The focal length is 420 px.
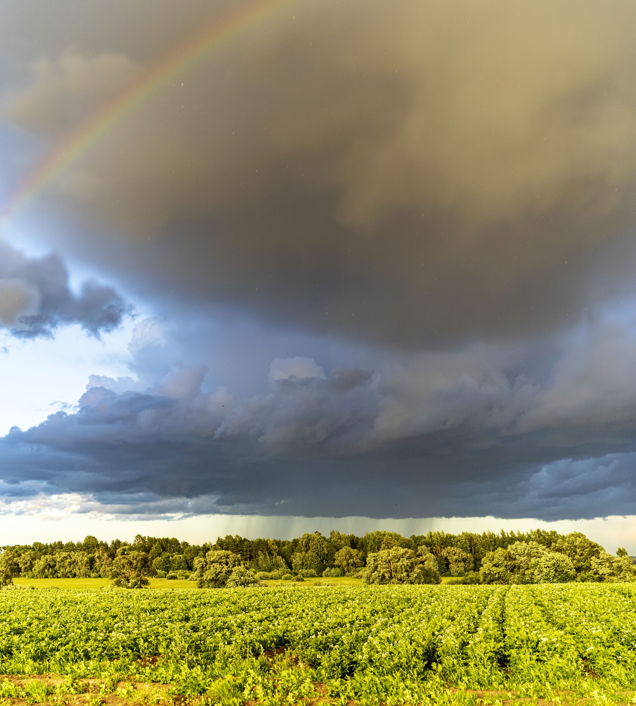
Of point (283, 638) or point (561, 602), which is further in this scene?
point (561, 602)

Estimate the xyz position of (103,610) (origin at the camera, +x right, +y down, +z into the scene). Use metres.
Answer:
(-16.07, 19.38, 31.59)

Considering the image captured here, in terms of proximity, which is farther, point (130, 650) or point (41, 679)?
point (130, 650)

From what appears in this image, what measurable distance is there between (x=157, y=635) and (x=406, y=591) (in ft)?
143

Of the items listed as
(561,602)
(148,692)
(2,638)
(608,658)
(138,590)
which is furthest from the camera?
(138,590)

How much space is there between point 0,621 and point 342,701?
87.4 feet

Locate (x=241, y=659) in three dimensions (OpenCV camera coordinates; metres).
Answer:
(-3.25, 13.08, 17.97)

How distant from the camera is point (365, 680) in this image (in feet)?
48.1

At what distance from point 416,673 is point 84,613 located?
25.6m

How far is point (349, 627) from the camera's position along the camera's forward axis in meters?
23.9

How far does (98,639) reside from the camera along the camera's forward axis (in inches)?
824

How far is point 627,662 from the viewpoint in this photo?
16703 millimetres

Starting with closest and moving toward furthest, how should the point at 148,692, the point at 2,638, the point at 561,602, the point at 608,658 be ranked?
the point at 148,692 < the point at 608,658 < the point at 2,638 < the point at 561,602

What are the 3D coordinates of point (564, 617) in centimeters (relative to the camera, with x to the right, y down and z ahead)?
(1608, 1732, 2750)

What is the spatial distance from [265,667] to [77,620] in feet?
56.6

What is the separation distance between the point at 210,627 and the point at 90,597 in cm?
2776

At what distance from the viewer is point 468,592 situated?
56.4m

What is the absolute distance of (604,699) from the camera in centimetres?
1250

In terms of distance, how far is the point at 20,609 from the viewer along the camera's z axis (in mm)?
34031

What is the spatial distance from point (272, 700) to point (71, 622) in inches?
771

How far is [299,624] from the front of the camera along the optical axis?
81.9ft

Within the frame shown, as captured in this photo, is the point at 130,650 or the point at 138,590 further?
the point at 138,590

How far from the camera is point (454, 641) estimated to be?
19.8m
